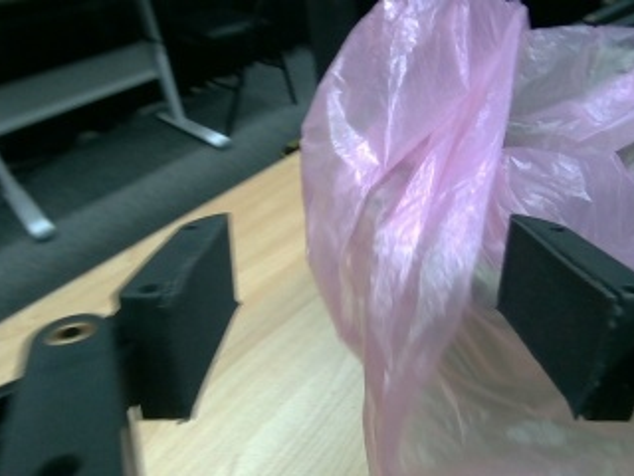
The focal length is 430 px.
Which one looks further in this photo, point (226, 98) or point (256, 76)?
point (256, 76)

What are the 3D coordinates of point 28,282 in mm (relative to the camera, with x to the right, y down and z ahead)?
(-875, 136, 1338)

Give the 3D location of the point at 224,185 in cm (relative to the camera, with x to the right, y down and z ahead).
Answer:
(-35.0, -20.1, 166.7)

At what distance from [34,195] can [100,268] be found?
1.551m

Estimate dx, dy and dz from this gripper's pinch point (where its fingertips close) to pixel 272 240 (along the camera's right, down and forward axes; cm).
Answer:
(-5.9, -0.4, 32.6)

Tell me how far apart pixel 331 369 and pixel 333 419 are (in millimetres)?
38

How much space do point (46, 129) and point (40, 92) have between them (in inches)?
9.49

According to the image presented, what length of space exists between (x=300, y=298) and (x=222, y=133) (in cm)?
170.9

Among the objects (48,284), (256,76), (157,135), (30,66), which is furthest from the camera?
(256,76)

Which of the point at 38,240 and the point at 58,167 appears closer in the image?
the point at 38,240

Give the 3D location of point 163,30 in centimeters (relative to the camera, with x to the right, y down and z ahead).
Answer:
(-65.5, -88.7, 186.2)

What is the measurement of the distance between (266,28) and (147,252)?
5.649ft

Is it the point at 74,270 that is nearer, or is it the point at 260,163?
the point at 74,270

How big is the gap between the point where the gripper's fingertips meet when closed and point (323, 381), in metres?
0.224

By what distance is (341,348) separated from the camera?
0.335 m

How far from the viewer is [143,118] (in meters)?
2.151

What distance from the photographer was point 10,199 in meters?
1.603

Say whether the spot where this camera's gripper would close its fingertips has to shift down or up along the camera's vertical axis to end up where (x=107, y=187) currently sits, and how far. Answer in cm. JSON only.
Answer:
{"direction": "up", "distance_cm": 20.4}

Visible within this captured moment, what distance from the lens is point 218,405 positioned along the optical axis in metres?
0.307

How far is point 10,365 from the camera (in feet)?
1.140

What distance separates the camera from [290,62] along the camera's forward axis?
97.41 inches

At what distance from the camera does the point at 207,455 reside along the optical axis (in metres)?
0.281

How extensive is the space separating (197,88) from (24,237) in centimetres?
112.6

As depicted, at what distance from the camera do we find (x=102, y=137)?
79.18 inches

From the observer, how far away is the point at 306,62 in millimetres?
2444

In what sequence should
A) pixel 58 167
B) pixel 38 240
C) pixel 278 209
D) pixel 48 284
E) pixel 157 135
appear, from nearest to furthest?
pixel 278 209, pixel 48 284, pixel 38 240, pixel 58 167, pixel 157 135
